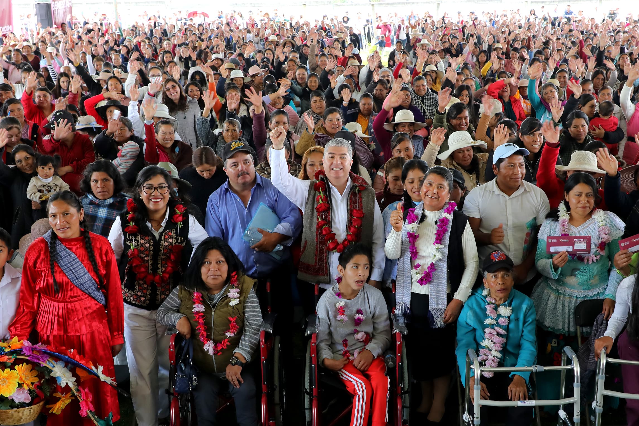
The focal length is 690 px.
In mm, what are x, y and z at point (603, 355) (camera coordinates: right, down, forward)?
(1454, 730, 3448)

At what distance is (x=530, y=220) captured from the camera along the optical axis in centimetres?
448

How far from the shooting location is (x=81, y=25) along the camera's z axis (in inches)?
1092

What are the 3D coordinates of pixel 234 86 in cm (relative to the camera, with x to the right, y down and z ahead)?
(-94, -141, 788)

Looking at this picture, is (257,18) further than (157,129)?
Yes

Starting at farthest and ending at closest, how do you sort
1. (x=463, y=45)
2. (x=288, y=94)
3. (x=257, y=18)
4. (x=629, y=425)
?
(x=257, y=18)
(x=463, y=45)
(x=288, y=94)
(x=629, y=425)

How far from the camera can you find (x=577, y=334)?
13.1ft

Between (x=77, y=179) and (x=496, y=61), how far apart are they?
8985mm

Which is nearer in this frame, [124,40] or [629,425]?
[629,425]

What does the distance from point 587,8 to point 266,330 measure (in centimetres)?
4875

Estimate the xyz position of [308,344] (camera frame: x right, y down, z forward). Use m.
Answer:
(-0.07, 0.84, 4.38)

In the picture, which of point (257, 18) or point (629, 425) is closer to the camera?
point (629, 425)

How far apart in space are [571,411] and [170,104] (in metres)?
5.50

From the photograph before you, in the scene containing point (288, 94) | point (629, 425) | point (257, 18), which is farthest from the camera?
point (257, 18)

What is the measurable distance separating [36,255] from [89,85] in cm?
815

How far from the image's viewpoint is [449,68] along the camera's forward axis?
38.2ft

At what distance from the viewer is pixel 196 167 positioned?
5214 mm

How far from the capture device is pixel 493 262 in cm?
393

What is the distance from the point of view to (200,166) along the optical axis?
5181mm

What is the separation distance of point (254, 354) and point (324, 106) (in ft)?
15.3

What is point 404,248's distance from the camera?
426 cm

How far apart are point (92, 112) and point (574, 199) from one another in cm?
603

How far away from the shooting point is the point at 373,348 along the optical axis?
3.99m
